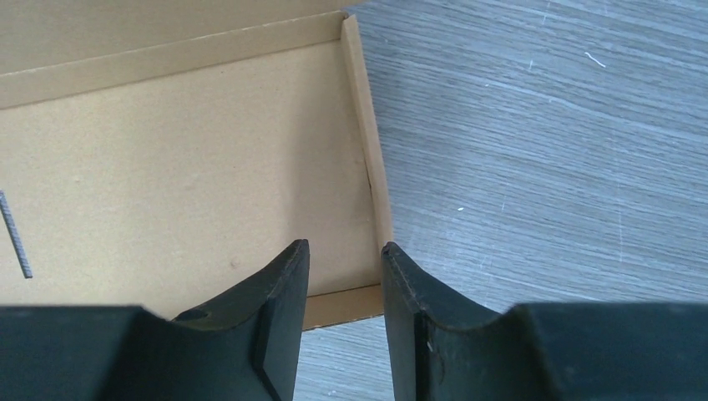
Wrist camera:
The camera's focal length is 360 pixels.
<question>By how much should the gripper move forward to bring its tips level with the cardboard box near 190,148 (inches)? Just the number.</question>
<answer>2.4</answer>
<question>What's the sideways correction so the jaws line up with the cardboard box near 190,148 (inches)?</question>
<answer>3.1 left</answer>
